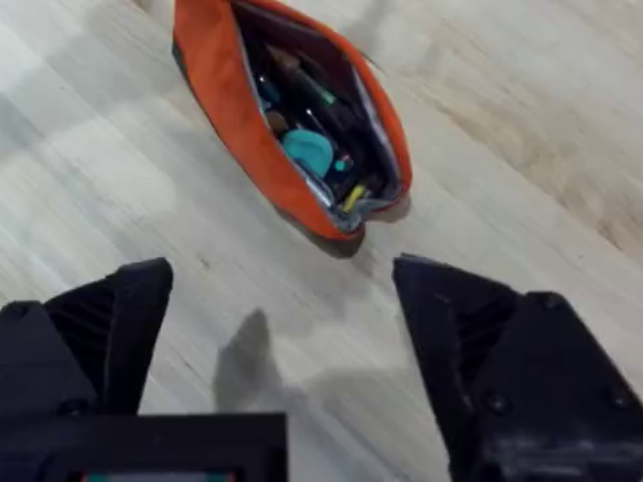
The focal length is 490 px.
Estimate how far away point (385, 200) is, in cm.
33.0
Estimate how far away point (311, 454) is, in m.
0.342
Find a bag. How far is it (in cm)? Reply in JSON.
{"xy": [290, 94], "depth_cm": 36.1}
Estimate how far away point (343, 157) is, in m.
0.350
